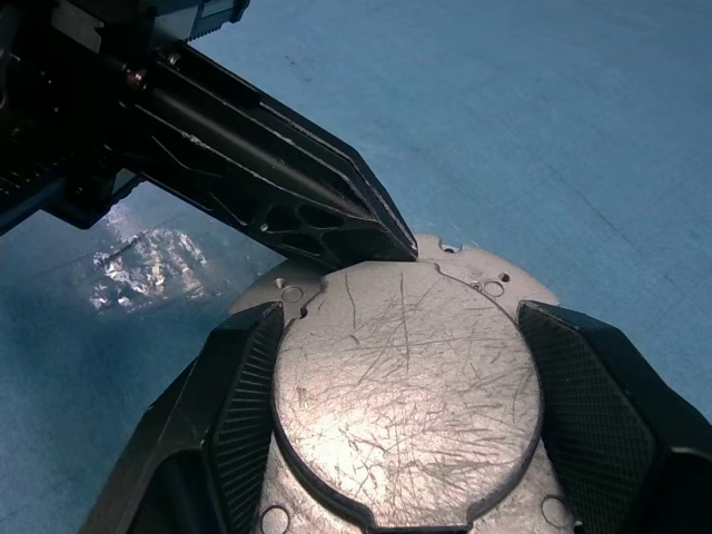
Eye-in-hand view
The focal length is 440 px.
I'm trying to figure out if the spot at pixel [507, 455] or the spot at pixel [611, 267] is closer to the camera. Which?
the spot at pixel [507, 455]

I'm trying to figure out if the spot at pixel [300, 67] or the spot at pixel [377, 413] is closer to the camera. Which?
the spot at pixel [377, 413]

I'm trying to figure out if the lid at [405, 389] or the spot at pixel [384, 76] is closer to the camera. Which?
the lid at [405, 389]

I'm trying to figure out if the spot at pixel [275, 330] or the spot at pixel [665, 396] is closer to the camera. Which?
the spot at pixel [665, 396]

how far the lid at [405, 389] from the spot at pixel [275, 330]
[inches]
approximately 1.2 inches

